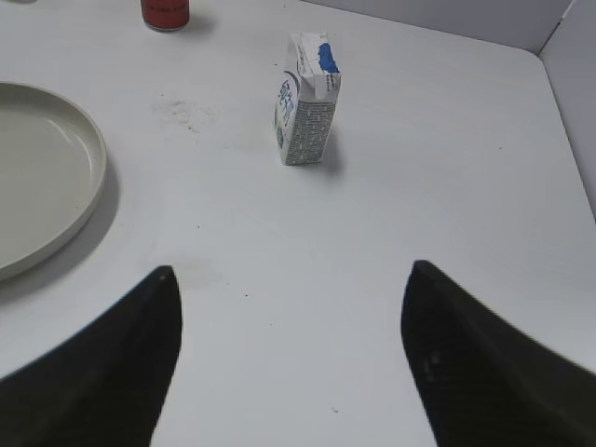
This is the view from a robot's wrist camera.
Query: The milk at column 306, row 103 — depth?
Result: Its depth is about 386 mm.
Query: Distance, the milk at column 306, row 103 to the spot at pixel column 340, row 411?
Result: About 239 mm.
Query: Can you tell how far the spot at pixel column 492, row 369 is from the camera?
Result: About 75 mm.
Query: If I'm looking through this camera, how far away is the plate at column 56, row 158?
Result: That's 408 mm.
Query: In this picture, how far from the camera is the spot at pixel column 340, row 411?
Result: 314 mm, roughly.
